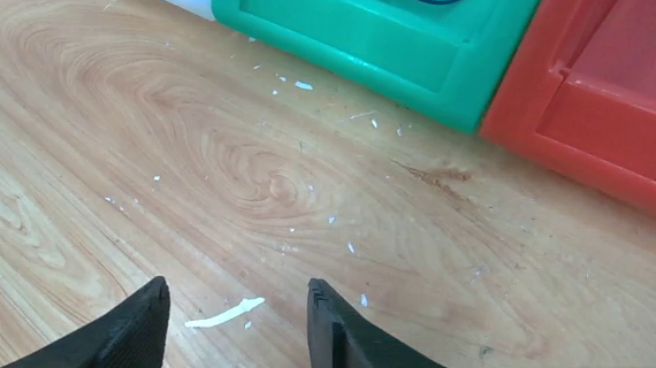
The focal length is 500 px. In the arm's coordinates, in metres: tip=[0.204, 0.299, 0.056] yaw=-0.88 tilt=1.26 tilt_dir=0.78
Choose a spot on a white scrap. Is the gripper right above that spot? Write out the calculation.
White scrap: pixel (200, 323)
Spot straight below the gripper: (278, 322)
Gap right in the picture ~ -0.033 m
Gap up in the picture ~ 0.001 m
Picture right, in the arm's axes = (cos(yaw), sin(yaw)) = (cos(-0.88), sin(-0.88)) = (0.637, -0.771)
Picture up, in the arm's axes = (-sin(yaw), cos(yaw)) = (0.771, 0.637)
Move = gap right * picture right + gap up * picture up = -0.033 * (0.637, -0.771) + 0.001 * (0.771, 0.637) = (-0.020, 0.026) m
New position = tip + move = (0.204, 0.299) + (-0.020, 0.026) = (0.184, 0.325) m
Length of the move = sqrt((-0.020)**2 + 0.026**2) = 0.033 m
Lined up (within 0.02 m)? 0.033 >= 0.02, so no
